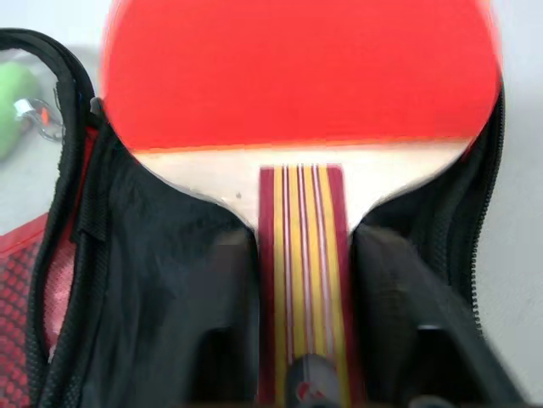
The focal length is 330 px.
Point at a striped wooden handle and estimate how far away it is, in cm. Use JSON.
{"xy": [306, 314], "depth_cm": 7.6}
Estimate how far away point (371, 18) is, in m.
0.109
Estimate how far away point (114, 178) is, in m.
0.150
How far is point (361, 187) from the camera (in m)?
0.097
